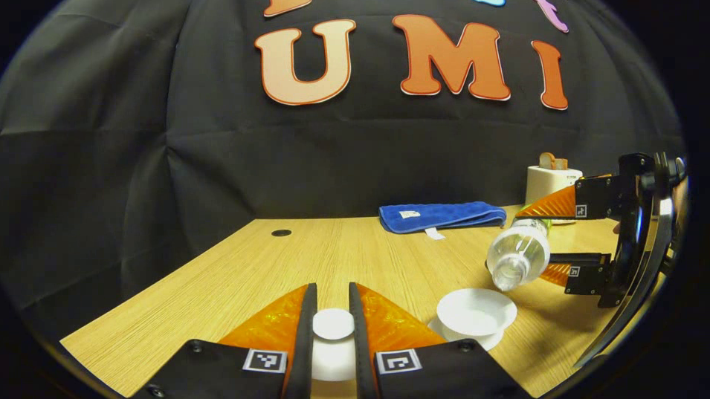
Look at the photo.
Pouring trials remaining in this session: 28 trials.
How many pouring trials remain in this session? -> 28 trials
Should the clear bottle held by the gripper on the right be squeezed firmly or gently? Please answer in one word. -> Gently
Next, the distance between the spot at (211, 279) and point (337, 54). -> 27.8 inches
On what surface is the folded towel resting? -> On the wooden table
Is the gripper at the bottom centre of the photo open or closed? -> The gripper is nearly closed, with its fingers around a white object.
